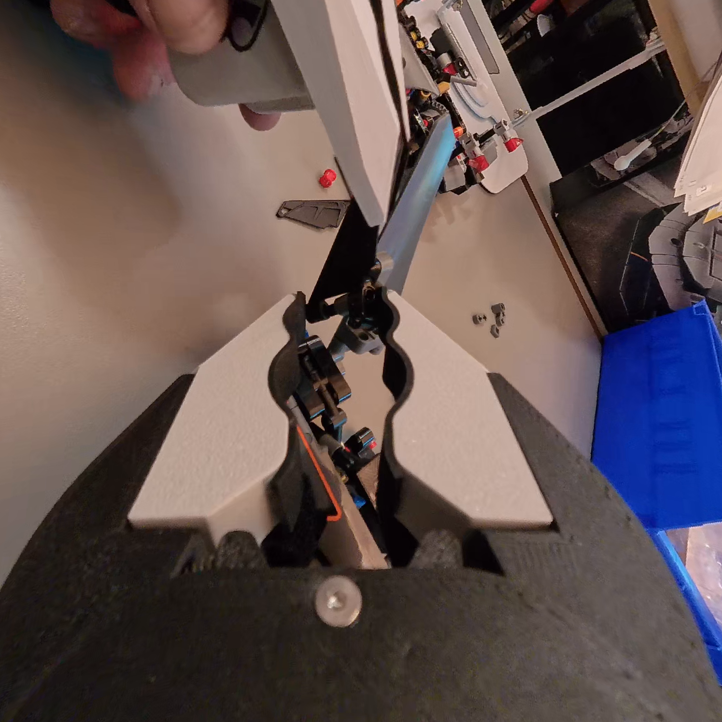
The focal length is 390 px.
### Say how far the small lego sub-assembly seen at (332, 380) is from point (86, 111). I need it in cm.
13.5 centimeters

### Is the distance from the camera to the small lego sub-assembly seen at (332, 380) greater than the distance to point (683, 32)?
No

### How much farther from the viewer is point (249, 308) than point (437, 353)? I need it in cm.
6.4 centimeters

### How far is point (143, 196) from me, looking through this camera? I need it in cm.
14.1 centimeters

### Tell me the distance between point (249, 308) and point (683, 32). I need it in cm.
37.4 centimeters

